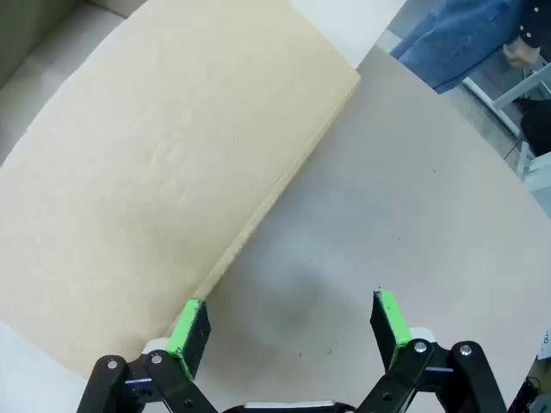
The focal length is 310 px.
the surface at x=488, y=232 z-depth - 292 millimeters
the surface at x=270, y=100 depth estimate - 152 millimeters
greater camera distance (the surface at x=322, y=280, the surface at x=99, y=271) - the surface at x=322, y=280
depth of the surface at x=141, y=281 - 136 millimeters
distance from camera to the surface at x=382, y=242 - 274 millimeters
distance from the surface at x=99, y=271 to the surface at x=532, y=215 - 450 millimeters
the surface at x=532, y=215 camera range - 307 millimeters
distance the surface at x=382, y=242 to the surface at x=270, y=100 - 178 millimeters
